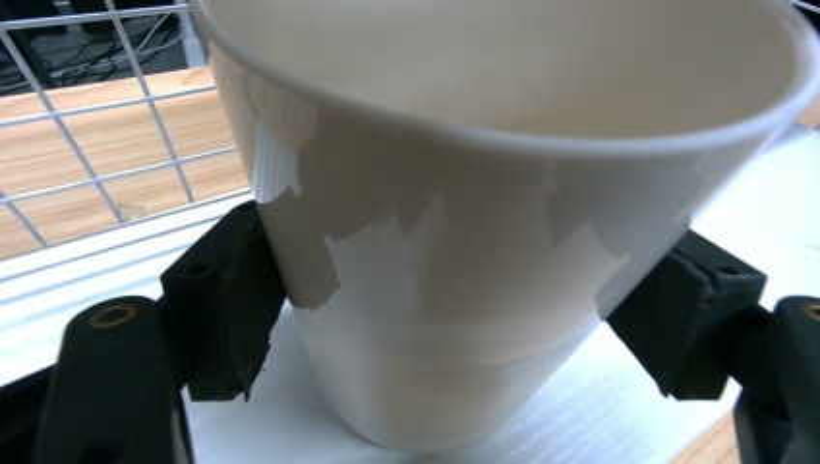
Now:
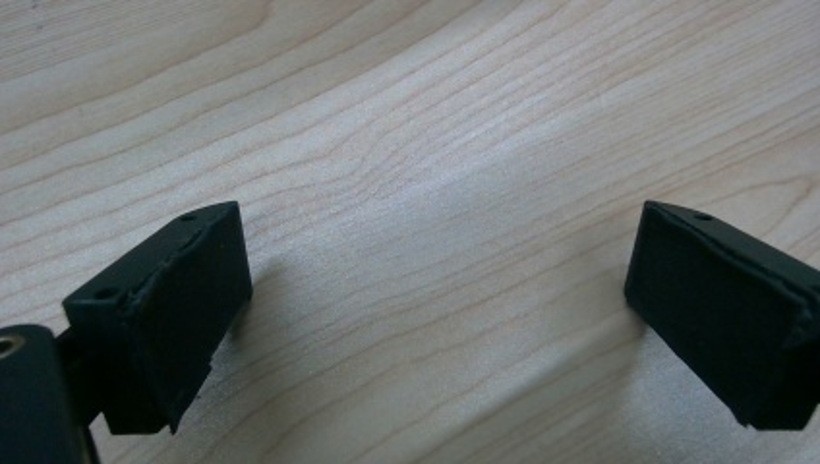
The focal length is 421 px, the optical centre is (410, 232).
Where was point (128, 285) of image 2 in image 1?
on the gripper
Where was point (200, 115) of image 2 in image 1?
out of view
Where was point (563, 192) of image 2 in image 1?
out of view
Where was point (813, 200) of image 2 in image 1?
out of view
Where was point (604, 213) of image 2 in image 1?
out of view
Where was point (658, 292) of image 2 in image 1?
on the gripper
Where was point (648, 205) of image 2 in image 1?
on the gripper
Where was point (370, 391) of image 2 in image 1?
out of view
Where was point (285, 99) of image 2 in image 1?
out of view
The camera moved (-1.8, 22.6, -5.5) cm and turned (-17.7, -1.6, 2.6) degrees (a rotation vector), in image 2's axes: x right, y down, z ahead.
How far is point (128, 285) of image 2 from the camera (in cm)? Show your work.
Match in image 1: it moves with the camera, so can't triangulate
Estimated depth: about 5.8 cm
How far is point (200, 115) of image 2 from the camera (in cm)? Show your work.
Match in image 1: out of view, so can't triangulate
Estimated depth: about 12.2 cm
